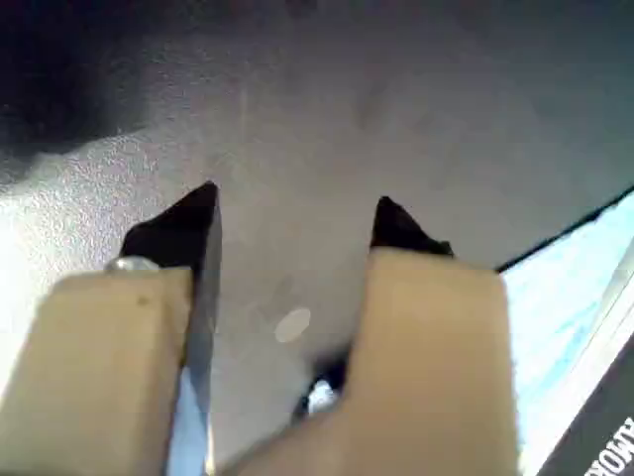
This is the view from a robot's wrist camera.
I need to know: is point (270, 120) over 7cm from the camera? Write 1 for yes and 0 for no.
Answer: 1
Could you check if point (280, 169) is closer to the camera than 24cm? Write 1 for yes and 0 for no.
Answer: 1
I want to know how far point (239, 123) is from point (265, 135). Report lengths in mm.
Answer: Around 9mm.
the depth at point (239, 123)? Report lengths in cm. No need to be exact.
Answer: Around 13cm.
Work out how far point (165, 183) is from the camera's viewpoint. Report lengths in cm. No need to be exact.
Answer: Around 13cm.
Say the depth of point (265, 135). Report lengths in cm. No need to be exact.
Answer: Around 14cm.
